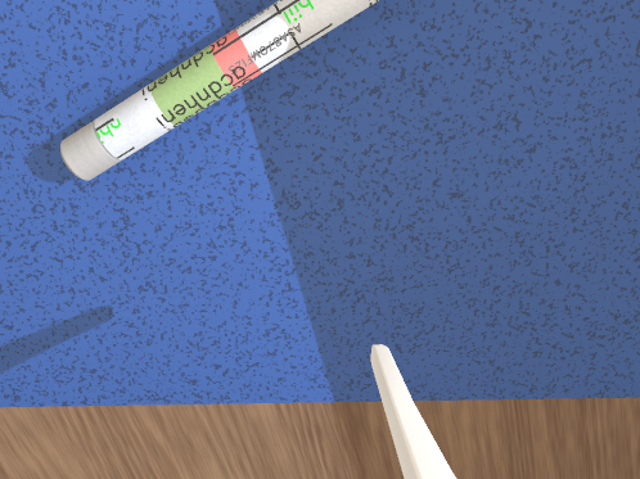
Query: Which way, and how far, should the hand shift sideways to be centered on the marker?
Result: Right 1.9 cm.
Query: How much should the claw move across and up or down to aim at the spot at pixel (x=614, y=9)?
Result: Right 11.6 cm, then up 6.3 cm.
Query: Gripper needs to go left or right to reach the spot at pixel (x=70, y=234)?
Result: Left.
